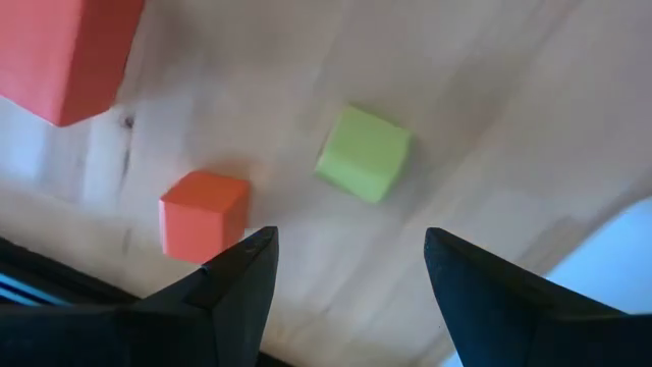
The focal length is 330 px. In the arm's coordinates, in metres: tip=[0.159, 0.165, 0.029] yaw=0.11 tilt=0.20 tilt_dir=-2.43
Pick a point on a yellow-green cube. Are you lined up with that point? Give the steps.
Yellow-green cube: at (364, 153)
Going straight down, the gripper lands at: (364, 201)
Error right in the picture ~ -0.001 m
Error up in the picture ~ 0.021 m
Picture right, in the arm's axes = (cos(yaw), sin(yaw)) = (cos(0.11), sin(0.11)) = (0.994, 0.110)
Picture up, in the arm's axes = (-sin(yaw), cos(yaw)) = (-0.110, 0.994)
Move = error right * picture right + error up * picture up = -0.001 * (0.994, 0.110) + 0.021 * (-0.110, 0.994) = (-0.003, 0.021) m
Target = tip + move = (0.159, 0.165) + (-0.003, 0.021) = (0.156, 0.186) m
Distance to move = sqrt((-0.003)**2 + 0.021**2) = 0.021 m
Lined up (within 0.02 m)? 0.021 >= 0.02, so no
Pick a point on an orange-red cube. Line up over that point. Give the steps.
Orange-red cube: at (204, 213)
Going straight down, the gripper lands at: (364, 201)
Error right in the picture ~ -0.063 m
Error up in the picture ~ -0.003 m
Picture right, in the arm's axes = (cos(yaw), sin(yaw)) = (cos(0.11), sin(0.11)) = (0.994, 0.110)
Picture up, in the arm's axes = (-sin(yaw), cos(yaw)) = (-0.110, 0.994)
Move = error right * picture right + error up * picture up = -0.063 * (0.994, 0.110) + (-0.003) * (-0.110, 0.994) = (-0.062, -0.010) m
Target = tip + move = (0.159, 0.165) + (-0.062, -0.010) = (0.097, 0.155) m
Distance to move = sqrt((-0.062)**2 + (-0.010)**2) = 0.063 m
Lined up already (within 0.02 m)? 0.063 >= 0.02, so no
